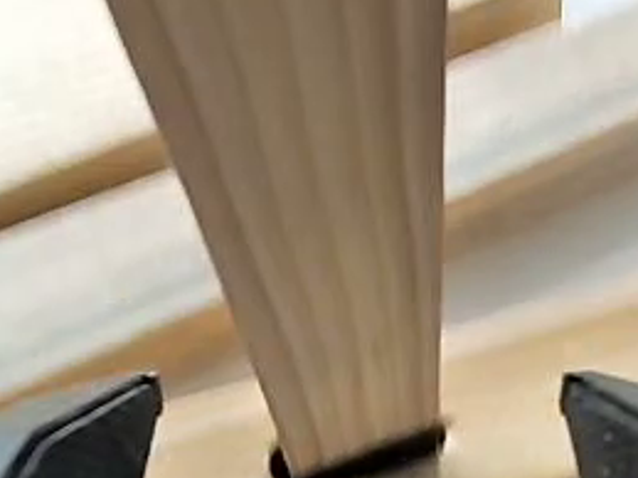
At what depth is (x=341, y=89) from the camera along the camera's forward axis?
0.223ft

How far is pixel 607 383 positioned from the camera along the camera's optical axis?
0.085 m

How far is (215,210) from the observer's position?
2.83 inches

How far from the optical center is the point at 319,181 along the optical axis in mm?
73

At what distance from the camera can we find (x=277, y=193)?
7.3cm

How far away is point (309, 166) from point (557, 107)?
11.3cm

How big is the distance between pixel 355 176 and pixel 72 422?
3.9 centimetres

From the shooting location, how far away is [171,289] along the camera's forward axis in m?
0.135

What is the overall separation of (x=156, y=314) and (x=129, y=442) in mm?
43

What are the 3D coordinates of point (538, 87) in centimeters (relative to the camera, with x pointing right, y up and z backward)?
(5.0, 3.4, -17.3)

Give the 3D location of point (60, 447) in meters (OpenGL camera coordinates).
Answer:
(-0.025, -0.021, -0.074)

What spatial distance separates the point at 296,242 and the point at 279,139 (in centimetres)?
1.3

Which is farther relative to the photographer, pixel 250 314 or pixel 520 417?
pixel 520 417

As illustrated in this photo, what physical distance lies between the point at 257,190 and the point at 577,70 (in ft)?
0.419

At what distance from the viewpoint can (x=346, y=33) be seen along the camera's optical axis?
0.065 meters

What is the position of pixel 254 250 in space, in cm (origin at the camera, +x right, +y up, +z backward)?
(-0.6, -0.1, -7.7)

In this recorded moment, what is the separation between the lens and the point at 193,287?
13.5 centimetres

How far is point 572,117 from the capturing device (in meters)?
0.167
